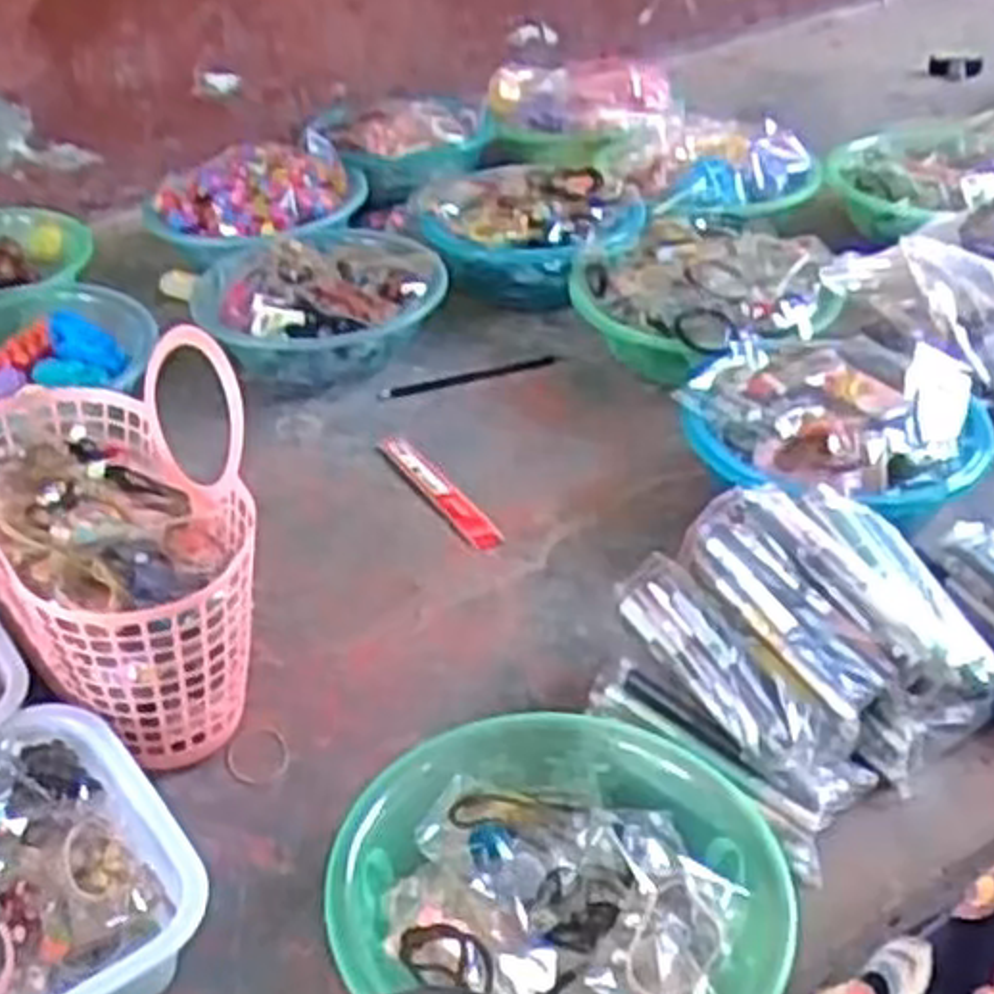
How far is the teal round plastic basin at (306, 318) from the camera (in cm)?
132.4
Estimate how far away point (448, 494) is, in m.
1.107
